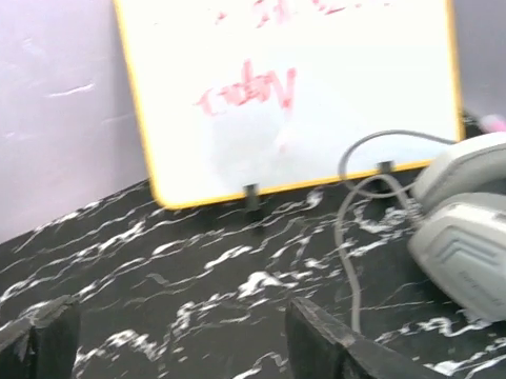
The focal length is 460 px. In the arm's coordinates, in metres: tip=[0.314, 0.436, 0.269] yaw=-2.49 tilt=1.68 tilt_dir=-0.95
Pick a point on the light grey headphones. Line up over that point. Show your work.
Light grey headphones: at (492, 247)
Spot straight below the gripper: below the picture
Gap right in the picture ~ 0.189 m
Gap up in the picture ~ 0.147 m
Picture right, in the arm's axes = (cos(yaw), sin(yaw)) = (cos(-2.49), sin(-2.49)) = (-0.795, -0.606)
Picture up, in the arm's axes = (-sin(yaw), cos(yaw)) = (0.606, -0.795)
Move = gap right * picture right + gap up * picture up = 0.189 * (-0.795, -0.606) + 0.147 * (0.606, -0.795) = (-0.061, -0.231) m
Target = tip + move = (0.314, 0.436) + (-0.061, -0.231) = (0.253, 0.205) m
Length of the move = sqrt((-0.061)**2 + (-0.231)**2) = 0.239 m
Already lined up (within 0.02 m)? 0.239 >= 0.02, so no
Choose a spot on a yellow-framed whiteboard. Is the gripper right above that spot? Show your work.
Yellow-framed whiteboard: at (272, 76)
Spot straight below the gripper: below the picture
Gap right in the picture ~ 0.064 m
Gap up in the picture ~ 0.406 m
Picture right, in the arm's axes = (cos(yaw), sin(yaw)) = (cos(-2.49), sin(-2.49)) = (-0.795, -0.606)
Picture up, in the arm's axes = (-sin(yaw), cos(yaw)) = (0.606, -0.795)
Move = gap right * picture right + gap up * picture up = 0.064 * (-0.795, -0.606) + 0.406 * (0.606, -0.795) = (0.195, -0.362) m
Target = tip + move = (0.314, 0.436) + (0.195, -0.362) = (0.509, 0.074) m
Length of the move = sqrt(0.195**2 + (-0.362)**2) = 0.411 m
Lined up (within 0.02 m)? 0.411 >= 0.02, so no
